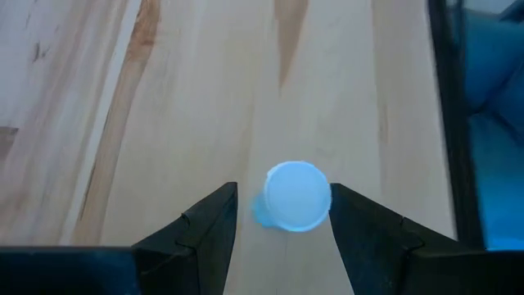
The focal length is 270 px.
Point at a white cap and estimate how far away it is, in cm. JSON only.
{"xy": [297, 189], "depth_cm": 10.2}
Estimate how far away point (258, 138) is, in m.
0.18
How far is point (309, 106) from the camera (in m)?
0.19
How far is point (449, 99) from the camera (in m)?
0.21
